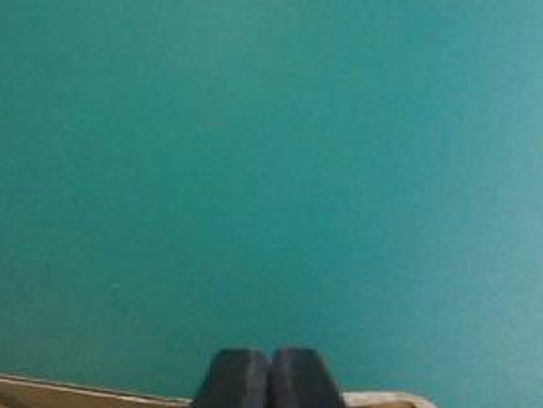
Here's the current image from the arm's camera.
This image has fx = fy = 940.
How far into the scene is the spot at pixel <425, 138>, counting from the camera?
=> The camera is 382 millimetres from the spot at pixel <425, 138>.
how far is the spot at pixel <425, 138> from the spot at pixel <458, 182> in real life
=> About 24 millimetres, straight-line.
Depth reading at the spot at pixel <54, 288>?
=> The depth is 422 millimetres.
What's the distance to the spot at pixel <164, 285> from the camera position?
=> 404 millimetres.
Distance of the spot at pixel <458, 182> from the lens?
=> It's roughly 371 millimetres from the lens.
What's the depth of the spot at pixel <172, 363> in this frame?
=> Somewhere near 392 millimetres.
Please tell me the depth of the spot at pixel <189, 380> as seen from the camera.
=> Roughly 387 millimetres from the viewpoint.
